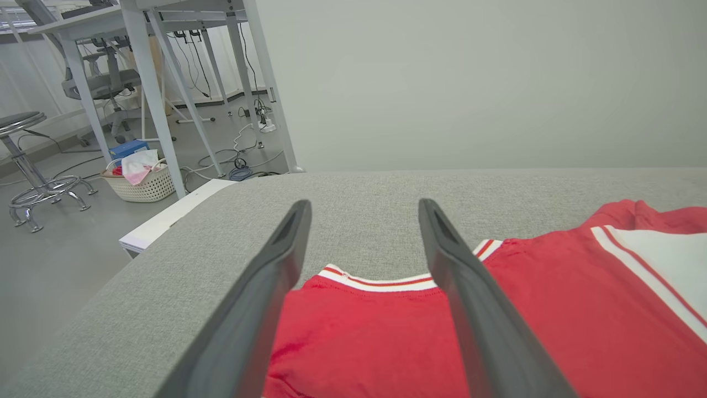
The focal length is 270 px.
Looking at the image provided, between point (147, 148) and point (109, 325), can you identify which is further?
point (147, 148)

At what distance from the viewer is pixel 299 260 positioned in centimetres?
8.7

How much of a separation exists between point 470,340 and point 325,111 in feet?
2.053

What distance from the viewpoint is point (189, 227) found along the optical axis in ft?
1.203

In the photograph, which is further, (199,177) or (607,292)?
(199,177)

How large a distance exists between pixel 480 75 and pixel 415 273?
46.4cm

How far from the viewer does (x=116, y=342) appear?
8.68 inches

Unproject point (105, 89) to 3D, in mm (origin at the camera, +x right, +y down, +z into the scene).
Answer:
(-1920, -784, 2003)

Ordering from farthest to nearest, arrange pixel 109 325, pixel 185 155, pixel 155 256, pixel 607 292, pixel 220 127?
pixel 220 127 → pixel 185 155 → pixel 155 256 → pixel 109 325 → pixel 607 292

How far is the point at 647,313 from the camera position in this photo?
15.3cm

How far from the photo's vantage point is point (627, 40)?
44.2cm

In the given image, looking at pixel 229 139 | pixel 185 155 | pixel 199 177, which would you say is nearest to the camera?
pixel 199 177

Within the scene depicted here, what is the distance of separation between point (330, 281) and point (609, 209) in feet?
0.827

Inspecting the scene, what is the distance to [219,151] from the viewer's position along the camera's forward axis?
5.595ft

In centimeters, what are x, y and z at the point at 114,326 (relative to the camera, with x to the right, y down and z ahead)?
(-21.9, 12.6, 23.6)

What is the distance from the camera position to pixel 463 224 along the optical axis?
0.276 meters

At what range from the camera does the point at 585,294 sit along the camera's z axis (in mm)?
173

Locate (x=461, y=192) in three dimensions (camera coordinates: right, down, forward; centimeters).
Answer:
(13.5, 0.2, 33.3)

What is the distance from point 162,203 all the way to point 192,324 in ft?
4.078

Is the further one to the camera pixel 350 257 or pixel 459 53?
pixel 459 53

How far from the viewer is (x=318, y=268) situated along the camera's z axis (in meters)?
0.255

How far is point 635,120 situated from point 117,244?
5.237 feet

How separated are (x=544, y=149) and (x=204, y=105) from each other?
2963 mm
